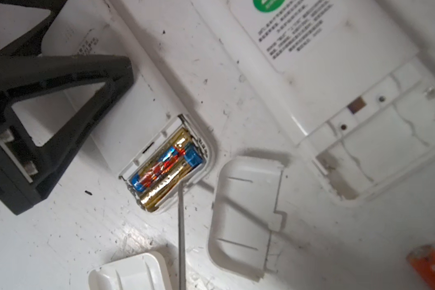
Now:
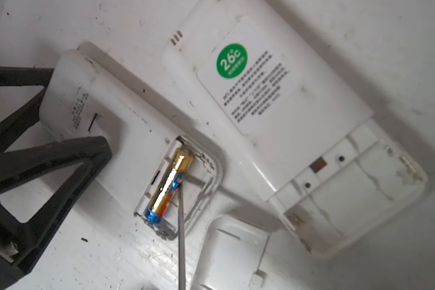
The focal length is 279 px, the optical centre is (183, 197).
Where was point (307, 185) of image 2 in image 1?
[343, 127]
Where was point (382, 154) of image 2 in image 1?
[421, 97]
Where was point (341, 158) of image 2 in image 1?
[381, 98]
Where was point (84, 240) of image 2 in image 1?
[88, 193]
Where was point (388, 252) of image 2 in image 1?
[417, 200]
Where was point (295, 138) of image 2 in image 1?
[335, 76]
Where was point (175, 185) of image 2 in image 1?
moved
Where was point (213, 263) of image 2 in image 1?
[229, 214]
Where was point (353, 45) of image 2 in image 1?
out of view
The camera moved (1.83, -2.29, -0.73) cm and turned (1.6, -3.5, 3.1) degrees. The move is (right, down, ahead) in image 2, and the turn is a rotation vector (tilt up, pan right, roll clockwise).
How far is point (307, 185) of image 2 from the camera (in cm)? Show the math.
In image 1: (343, 127)
Lens distortion: small
With the camera's turn undone = (343, 127) rotated by (-1.6, 3.5, -3.1) degrees = (361, 124)
Disparity in y = 124 - 185 = -61 px
Pixels from centre = 124 - 197 = -73 px
Depth = (focal length × move down - pixels from centre × move ahead) / disparity = (279 × (-2.29) - (-73) × (-0.73)) / (-61) = (-638.91 - 53.29) / (-61) = -692.2 / (-61) = 11.3 cm
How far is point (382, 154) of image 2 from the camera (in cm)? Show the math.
In image 1: (421, 97)
Lens distortion: small, but non-square pixels can throw off triangulation
Estimated depth ≈ 10.8 cm
